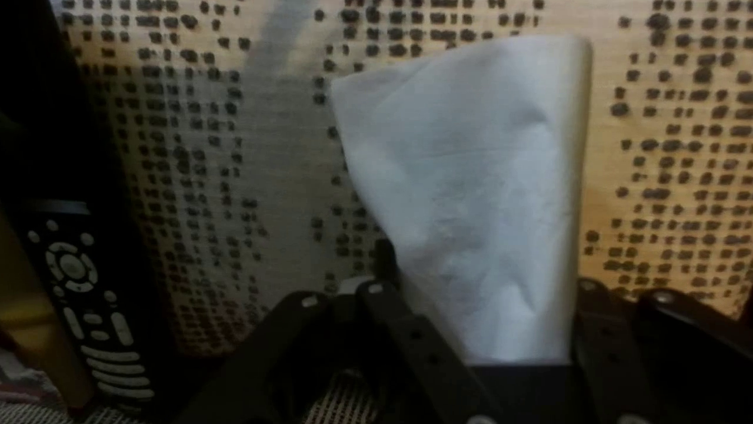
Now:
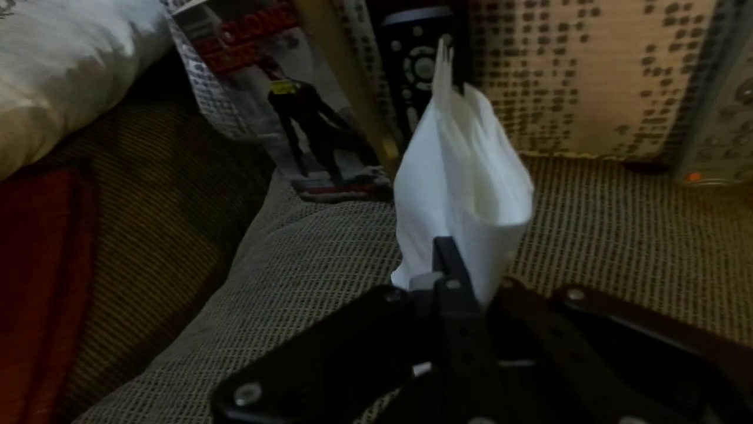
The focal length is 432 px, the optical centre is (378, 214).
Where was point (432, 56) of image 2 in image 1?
[76, 255]
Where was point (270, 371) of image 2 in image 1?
on the gripper
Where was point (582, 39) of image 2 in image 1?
[256, 256]
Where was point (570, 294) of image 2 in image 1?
on the gripper
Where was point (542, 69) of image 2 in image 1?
[222, 280]
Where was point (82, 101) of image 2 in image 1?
out of view
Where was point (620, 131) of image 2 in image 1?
hidden
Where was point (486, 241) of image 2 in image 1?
moved
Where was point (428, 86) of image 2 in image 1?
[79, 288]
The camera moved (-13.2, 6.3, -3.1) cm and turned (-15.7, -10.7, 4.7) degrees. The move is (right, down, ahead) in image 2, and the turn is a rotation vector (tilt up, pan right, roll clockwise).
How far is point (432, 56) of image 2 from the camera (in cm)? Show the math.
In image 1: (76, 255)
Lens distortion: small
With the camera's turn undone = (76, 255) rotated by (15.7, 10.7, -4.7) degrees = (182, 157)
Shift in x = 182 - 432 = -250 px
Pixels from centre = 182 - 378 = -196 px
Depth = (focal length * move right - pixels from centre * move ahead) / shift = (432 * (-13.2) - (-196) * (-3.1)) / (-250) = (-5702.4 - 607.6) / (-250) = -6310 / (-250) = 25.2 cm
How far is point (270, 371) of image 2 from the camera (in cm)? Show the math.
In image 1: it moves with the camera, so can't triangulate
Depth by eye ≈ 9.1 cm
